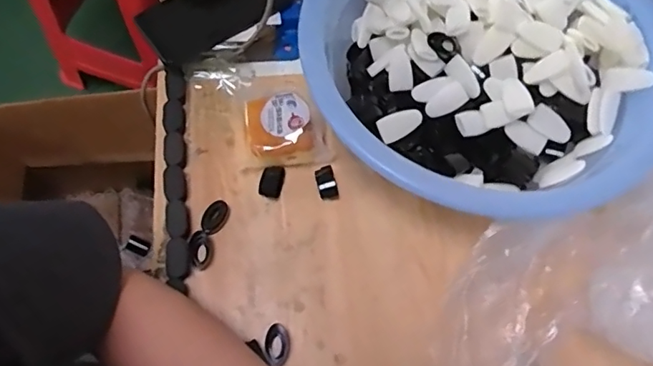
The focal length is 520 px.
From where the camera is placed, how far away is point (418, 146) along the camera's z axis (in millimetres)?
507

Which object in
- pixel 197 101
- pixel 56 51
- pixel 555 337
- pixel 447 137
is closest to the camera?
pixel 555 337

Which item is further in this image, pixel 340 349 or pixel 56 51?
pixel 56 51

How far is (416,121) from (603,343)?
263 millimetres

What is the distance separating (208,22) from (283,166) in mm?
186

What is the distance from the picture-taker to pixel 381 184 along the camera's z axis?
0.531 meters

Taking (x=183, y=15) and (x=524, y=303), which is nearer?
(x=524, y=303)

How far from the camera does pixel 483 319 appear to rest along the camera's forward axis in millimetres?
447

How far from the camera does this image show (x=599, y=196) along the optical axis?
406 mm

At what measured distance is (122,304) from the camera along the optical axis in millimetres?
396

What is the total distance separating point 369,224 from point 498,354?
0.533ft

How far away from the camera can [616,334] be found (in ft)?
1.349

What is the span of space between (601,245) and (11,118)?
0.950 meters

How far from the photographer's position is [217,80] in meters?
0.571

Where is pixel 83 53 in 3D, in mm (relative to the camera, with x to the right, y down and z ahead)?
(-603, -321, 1283)

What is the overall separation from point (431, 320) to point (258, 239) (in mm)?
178

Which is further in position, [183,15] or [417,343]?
[183,15]

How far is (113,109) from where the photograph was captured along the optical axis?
962 millimetres

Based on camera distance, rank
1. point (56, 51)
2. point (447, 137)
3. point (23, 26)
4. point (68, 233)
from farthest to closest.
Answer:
point (23, 26) > point (56, 51) > point (447, 137) > point (68, 233)

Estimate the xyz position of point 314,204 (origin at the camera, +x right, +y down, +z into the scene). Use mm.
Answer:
(-12, 22, 516)

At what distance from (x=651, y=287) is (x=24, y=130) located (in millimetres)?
991

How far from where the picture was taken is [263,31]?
0.550 m

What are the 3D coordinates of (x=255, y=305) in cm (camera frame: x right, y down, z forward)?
(-6.5, 11.2, 47.3)
